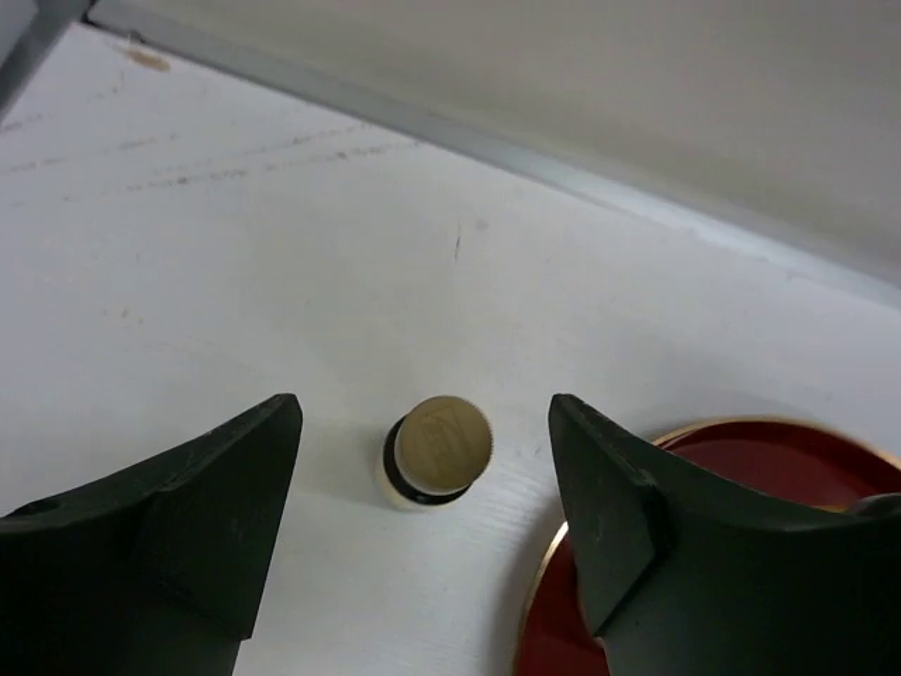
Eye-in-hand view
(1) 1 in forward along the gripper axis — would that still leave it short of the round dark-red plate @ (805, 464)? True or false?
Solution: true
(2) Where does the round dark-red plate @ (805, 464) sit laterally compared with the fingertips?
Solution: right 8.9 in
